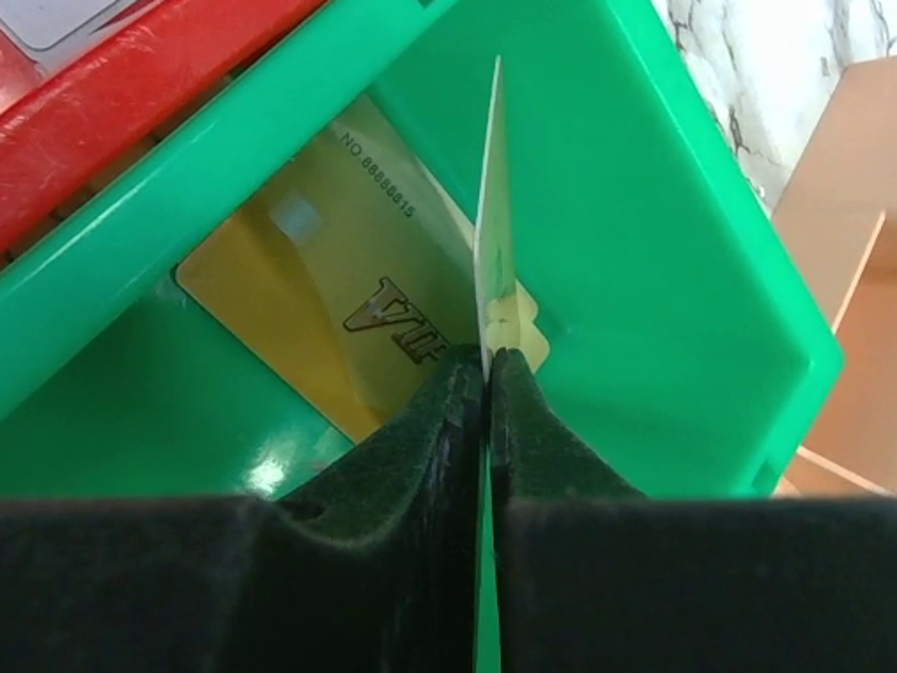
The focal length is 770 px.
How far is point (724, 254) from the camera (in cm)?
14.6
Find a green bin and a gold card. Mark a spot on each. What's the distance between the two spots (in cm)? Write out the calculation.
Green bin: pixel (646, 208), depth: about 15.1 cm
Gold card: pixel (310, 287), depth: about 17.0 cm
Gap across the image: about 7.3 cm
Depth gap = 17.0 - 15.1 = 1.9 cm
Total distance = sqrt(gap across the image^2 + depth gap^2) = sqrt(7.3^2 + 1.9^2) = 7.5 cm
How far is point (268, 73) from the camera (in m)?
0.090
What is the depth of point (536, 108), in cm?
14.9
